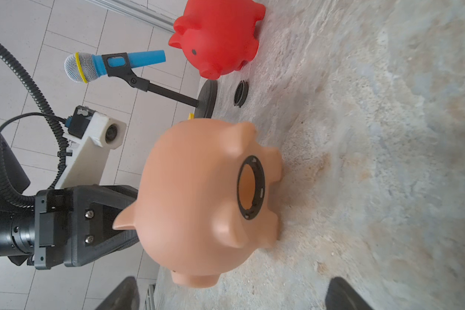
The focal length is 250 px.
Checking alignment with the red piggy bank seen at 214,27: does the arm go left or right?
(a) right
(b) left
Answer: b
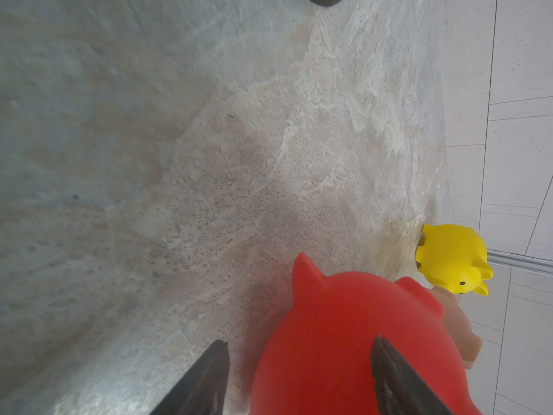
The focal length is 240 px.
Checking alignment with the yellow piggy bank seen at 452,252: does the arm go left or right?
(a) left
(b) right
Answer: b
